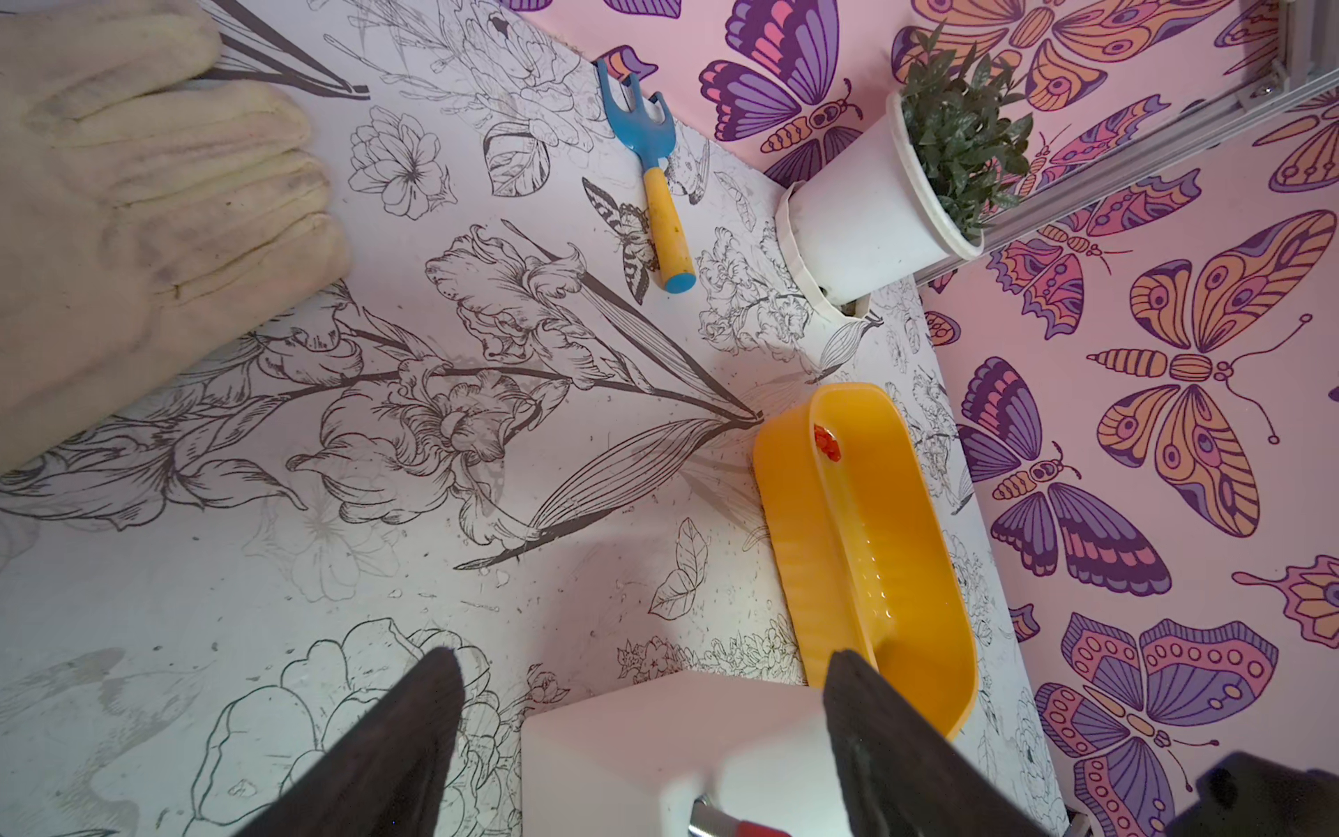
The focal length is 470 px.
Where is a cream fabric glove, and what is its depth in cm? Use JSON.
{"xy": [169, 234], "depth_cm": 18.3}
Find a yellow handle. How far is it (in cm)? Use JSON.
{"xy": [667, 231], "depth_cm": 36.6}
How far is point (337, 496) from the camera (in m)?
0.202
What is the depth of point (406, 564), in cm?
21.1
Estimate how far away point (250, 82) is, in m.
0.217
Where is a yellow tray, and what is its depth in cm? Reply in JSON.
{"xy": [839, 573], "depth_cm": 31.0}
